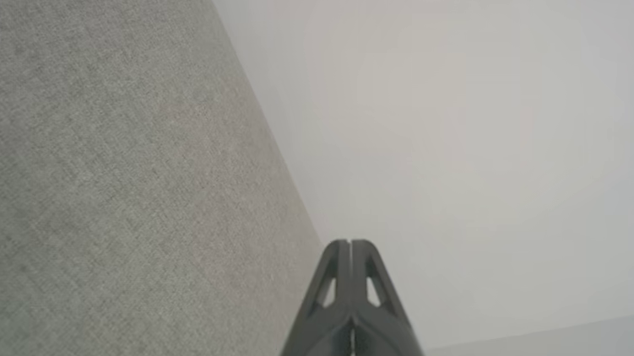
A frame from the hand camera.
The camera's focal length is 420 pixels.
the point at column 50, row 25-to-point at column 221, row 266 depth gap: 0.06 m
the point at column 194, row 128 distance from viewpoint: 0.27 m
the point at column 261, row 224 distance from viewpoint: 0.31 m
